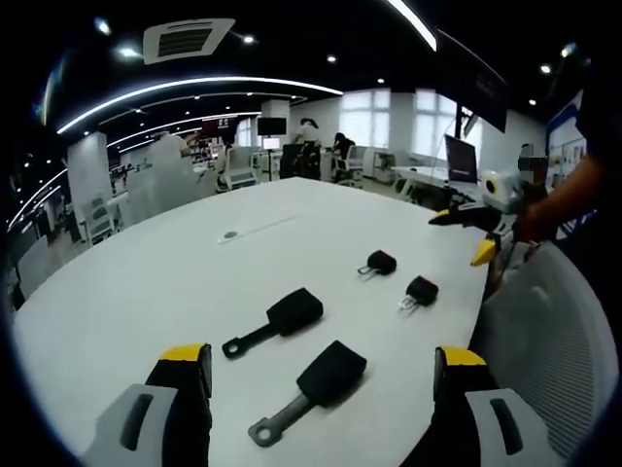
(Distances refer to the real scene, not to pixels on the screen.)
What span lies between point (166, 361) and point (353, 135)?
506.0 centimetres

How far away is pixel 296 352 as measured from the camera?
0.826ft

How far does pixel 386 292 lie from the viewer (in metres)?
0.356

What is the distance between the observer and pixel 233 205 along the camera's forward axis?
0.815 metres

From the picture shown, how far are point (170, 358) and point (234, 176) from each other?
311.8cm

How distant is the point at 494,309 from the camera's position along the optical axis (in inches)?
10.07

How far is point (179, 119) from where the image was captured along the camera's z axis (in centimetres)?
409.4

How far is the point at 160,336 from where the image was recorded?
0.797ft

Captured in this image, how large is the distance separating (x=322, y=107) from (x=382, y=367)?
231.54 inches

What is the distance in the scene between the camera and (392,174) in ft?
12.431

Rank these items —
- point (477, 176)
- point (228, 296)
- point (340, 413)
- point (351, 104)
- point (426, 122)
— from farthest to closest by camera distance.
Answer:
point (351, 104) → point (426, 122) → point (477, 176) → point (228, 296) → point (340, 413)

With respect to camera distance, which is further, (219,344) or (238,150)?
(238,150)

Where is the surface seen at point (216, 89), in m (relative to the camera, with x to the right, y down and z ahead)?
(-2.575, -3.911, 3.424)

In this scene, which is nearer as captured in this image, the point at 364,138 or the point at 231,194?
the point at 231,194

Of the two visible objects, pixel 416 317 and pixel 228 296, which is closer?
pixel 416 317

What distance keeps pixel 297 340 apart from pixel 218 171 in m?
3.123

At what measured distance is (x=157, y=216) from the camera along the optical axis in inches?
30.33

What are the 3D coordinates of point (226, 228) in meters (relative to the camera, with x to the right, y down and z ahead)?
(-0.301, -0.069, 0.607)

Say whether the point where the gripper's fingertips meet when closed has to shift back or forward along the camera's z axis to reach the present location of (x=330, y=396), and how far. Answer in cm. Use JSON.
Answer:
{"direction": "forward", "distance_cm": 6.5}

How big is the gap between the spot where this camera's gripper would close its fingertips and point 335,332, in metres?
0.179

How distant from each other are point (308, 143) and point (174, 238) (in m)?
2.802

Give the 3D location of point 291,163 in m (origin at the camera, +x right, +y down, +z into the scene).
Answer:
(-0.452, -1.281, 2.875)

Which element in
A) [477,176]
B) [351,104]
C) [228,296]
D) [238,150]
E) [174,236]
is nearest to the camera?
[228,296]

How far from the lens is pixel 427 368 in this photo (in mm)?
217

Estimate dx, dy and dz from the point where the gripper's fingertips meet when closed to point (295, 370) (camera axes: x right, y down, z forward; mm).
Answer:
(-35, 93, 112)

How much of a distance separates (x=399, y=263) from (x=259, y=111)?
264.95 inches

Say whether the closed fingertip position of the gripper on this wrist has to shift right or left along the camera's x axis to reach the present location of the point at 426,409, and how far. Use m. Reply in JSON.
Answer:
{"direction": "right", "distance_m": 0.120}
